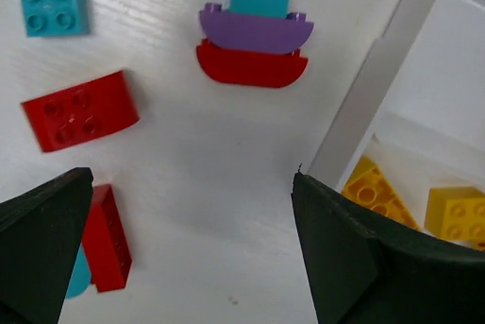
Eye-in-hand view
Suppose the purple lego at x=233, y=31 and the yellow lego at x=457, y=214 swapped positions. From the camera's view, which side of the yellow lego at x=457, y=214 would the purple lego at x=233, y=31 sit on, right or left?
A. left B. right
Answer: B. right
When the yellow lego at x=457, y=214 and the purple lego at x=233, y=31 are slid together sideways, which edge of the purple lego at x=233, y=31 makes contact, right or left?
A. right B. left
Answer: A. right
